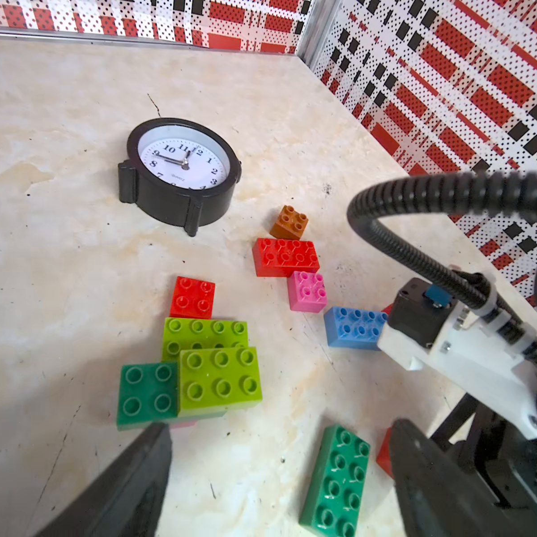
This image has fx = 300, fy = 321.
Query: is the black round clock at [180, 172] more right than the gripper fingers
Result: no
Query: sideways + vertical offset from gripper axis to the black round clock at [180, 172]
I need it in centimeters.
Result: You'd move 9.6 cm to the left and 3.1 cm up.
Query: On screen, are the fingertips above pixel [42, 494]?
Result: Yes.
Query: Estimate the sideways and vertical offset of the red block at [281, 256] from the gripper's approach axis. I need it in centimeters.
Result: The in-plane displacement from the gripper axis to the red block at [281, 256] amounts to 0.3 cm to the right and 3.6 cm down.
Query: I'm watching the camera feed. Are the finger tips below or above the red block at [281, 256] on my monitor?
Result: In the shot, the finger tips are below the red block at [281, 256].
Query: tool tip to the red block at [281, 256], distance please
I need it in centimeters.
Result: Approximately 20.6 cm.
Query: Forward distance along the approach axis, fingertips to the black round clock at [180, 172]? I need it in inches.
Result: About 9.5 in along the axis.
